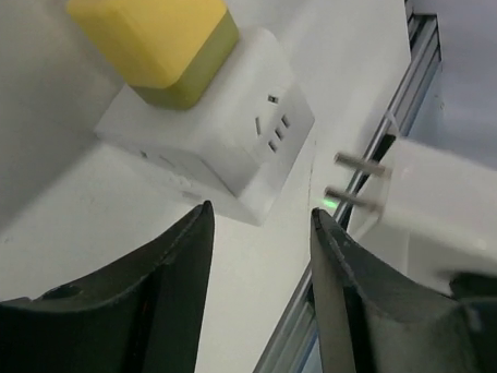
Which object has less sideways clearance from the picture's left border, the white plug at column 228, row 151 or the yellow adapter? Return JSON. -> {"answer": "the yellow adapter"}
If the yellow adapter were pushed a little toward the left edge of the frame, would it get farther from the centre? Return JSON. -> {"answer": "yes"}
